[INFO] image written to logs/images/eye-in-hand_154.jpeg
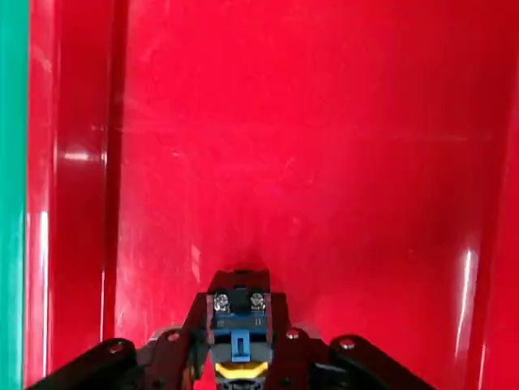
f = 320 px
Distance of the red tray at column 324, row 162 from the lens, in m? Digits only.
0.169
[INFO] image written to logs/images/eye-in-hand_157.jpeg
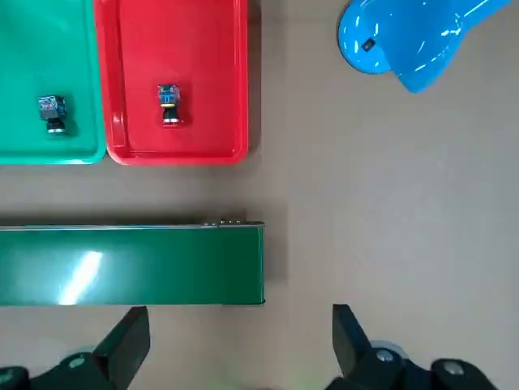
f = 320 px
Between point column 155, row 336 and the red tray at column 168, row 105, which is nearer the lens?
red tray at column 168, row 105
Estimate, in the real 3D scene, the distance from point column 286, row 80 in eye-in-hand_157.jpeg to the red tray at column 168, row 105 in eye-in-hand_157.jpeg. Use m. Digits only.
0.219
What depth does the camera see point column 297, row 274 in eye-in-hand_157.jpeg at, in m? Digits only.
0.653
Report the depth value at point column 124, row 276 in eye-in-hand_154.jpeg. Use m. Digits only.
0.180
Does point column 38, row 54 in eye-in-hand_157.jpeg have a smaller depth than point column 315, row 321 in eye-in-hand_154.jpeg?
no
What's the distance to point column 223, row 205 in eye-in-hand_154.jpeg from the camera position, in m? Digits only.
0.174
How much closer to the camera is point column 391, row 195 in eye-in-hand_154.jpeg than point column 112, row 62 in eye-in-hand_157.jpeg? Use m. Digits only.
0.395
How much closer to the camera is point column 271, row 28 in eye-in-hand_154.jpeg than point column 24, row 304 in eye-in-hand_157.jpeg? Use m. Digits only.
0.427
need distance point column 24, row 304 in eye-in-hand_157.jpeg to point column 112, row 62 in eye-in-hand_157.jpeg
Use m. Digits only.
0.482
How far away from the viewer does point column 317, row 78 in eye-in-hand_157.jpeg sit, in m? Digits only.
0.582
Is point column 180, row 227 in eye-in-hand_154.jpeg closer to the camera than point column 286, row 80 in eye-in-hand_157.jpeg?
yes
